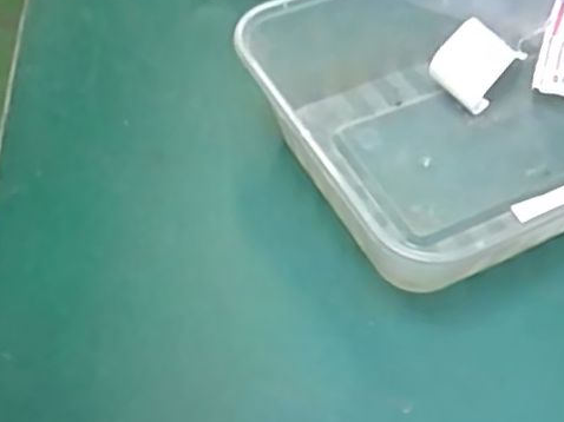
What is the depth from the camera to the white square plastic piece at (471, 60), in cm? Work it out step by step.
Edges: (496, 34), (450, 94)
Actual size across the line of sight ≈ 3.7 cm
Apparent size = √((496 - 450)² + (94 - 34)²) = 76 px
Focal length ≈ 790 px
Distance = focal length · actual size / apparent size = 790 · 3.7 / 76 = 38.5 cm
